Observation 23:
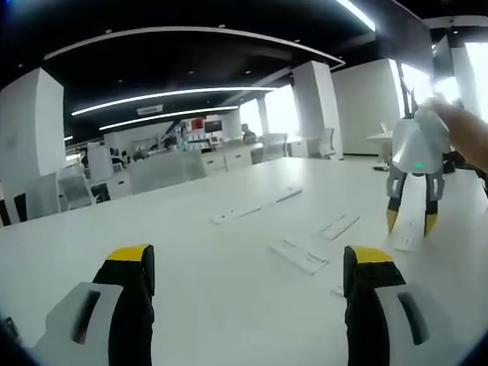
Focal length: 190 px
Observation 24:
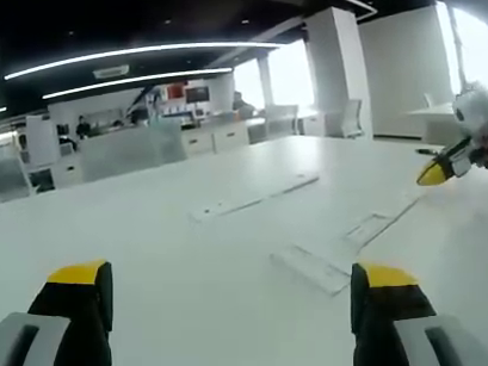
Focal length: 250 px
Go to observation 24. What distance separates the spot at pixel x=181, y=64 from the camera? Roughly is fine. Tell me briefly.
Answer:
486 cm, roughly.
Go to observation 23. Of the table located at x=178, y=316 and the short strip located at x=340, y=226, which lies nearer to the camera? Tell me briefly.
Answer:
The table, I think.
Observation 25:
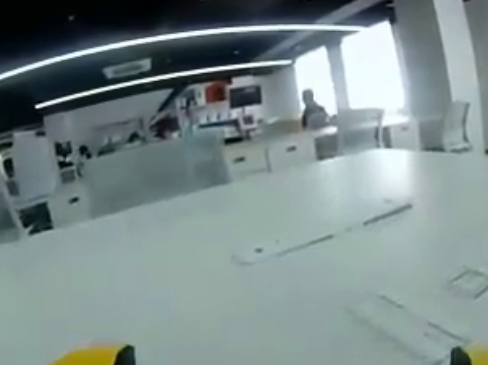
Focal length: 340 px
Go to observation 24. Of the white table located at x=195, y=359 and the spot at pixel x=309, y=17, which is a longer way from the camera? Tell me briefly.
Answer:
Looks like the spot at pixel x=309, y=17.
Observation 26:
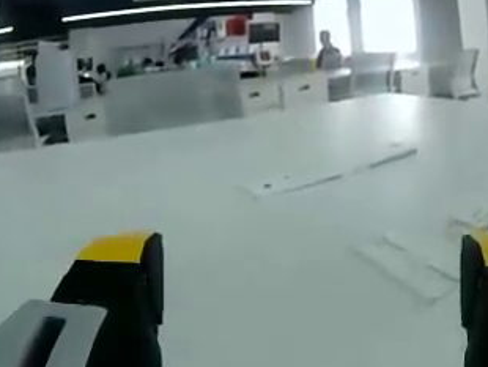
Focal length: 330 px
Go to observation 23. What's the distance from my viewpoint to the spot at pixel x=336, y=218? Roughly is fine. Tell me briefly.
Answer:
35 cm from the camera.
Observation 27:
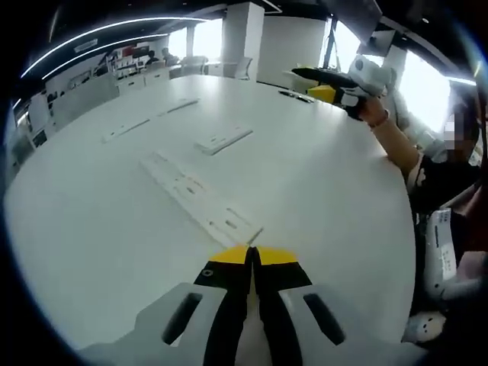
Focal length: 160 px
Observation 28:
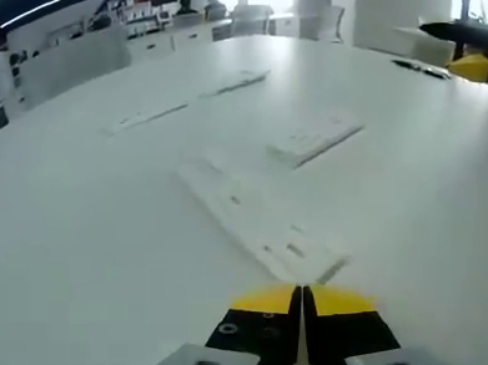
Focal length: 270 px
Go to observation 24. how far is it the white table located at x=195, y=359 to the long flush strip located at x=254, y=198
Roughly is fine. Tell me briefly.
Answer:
Just about 34 cm.
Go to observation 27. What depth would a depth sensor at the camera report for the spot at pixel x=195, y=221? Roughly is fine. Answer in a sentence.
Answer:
It's 15 cm away.
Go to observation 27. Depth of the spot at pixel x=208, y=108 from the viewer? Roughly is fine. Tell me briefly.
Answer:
Around 38 cm.
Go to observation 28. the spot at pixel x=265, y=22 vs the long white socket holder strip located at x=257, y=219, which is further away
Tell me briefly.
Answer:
Farther: the spot at pixel x=265, y=22
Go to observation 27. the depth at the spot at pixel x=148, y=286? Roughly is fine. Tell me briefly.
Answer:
About 9 cm from the camera.
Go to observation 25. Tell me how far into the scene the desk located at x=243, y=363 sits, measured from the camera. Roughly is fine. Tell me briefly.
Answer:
Somewhere near 24 cm.
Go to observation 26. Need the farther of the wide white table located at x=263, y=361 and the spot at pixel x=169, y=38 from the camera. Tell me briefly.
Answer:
the spot at pixel x=169, y=38
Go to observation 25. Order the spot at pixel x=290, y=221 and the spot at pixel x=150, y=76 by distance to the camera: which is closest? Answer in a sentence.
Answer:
That would be the spot at pixel x=290, y=221.
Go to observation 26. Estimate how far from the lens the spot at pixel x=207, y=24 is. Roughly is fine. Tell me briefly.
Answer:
Close to 475 cm.
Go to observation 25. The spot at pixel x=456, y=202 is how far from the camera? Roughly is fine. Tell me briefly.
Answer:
About 47 cm from the camera.
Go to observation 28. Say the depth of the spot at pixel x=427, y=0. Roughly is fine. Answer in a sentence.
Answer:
It's 279 cm away.
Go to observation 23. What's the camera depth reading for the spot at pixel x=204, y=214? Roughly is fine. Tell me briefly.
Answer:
Approximately 49 cm.
